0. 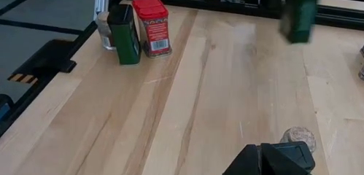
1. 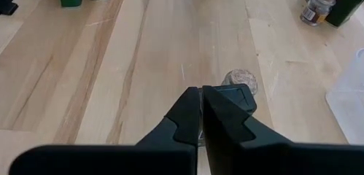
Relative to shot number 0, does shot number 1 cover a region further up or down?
down
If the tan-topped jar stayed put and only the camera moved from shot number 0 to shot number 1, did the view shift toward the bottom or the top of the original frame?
the bottom
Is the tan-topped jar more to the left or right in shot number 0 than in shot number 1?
right
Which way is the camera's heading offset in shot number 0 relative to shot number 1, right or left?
left
